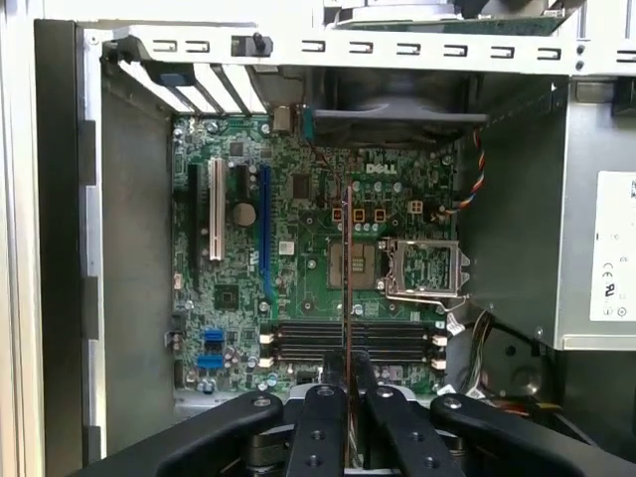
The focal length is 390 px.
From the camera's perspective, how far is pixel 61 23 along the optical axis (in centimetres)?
17.9

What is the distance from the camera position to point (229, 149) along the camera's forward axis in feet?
1.117

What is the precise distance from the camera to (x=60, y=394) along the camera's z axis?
19.3 centimetres

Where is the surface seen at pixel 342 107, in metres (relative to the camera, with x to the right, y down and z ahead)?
(0.013, -0.071, 0.207)

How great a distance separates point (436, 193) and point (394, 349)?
142mm

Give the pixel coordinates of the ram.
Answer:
[347,267]

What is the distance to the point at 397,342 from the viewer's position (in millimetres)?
347

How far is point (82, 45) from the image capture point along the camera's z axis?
0.184 meters

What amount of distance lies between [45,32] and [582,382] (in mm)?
442

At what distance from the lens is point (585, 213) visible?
0.203m

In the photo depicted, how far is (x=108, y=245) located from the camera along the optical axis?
25.0cm

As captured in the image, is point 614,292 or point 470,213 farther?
point 470,213

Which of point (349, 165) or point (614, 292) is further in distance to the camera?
point (349, 165)

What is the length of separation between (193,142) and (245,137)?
0.046 meters

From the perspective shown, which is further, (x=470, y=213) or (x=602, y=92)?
(x=470, y=213)

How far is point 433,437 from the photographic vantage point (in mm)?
87

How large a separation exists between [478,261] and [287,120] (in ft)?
0.618

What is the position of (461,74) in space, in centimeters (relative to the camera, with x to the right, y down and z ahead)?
(7.2, -8.5, 19.6)
